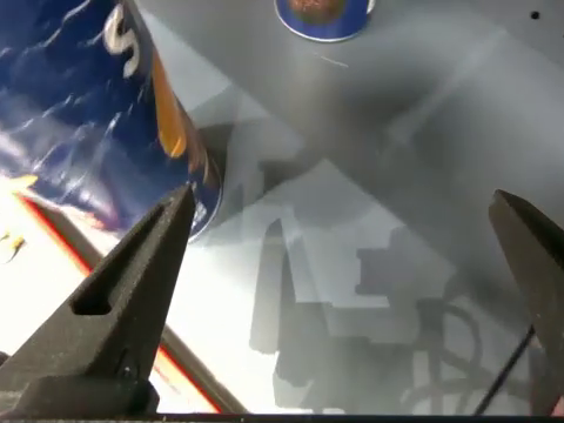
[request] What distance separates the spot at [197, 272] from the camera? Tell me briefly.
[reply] Relative to the camera, the spot at [197, 272] sits at a depth of 21.8 centimetres.
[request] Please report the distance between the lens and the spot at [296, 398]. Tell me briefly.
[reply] The distance between the lens and the spot at [296, 398] is 19.2 centimetres.
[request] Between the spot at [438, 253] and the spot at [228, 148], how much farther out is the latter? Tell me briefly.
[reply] Depth-wise, the spot at [228, 148] exceeds the spot at [438, 253] by 3.5 centimetres.
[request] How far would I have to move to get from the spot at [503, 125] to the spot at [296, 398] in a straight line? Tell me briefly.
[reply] From the spot at [503, 125] to the spot at [296, 398] it is 20.3 centimetres.
